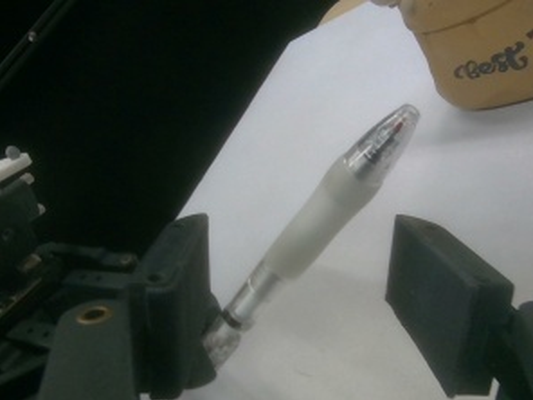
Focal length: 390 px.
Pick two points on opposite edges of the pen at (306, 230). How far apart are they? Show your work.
Real span ~ 1.0 cm
Edges: (294, 219), (325, 246)
Span in pixels = sqrt((325 - 294)**2 + (246 - 219)**2) = 41 px
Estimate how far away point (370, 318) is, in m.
0.197
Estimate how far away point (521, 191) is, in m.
0.175
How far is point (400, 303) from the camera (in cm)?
9.6
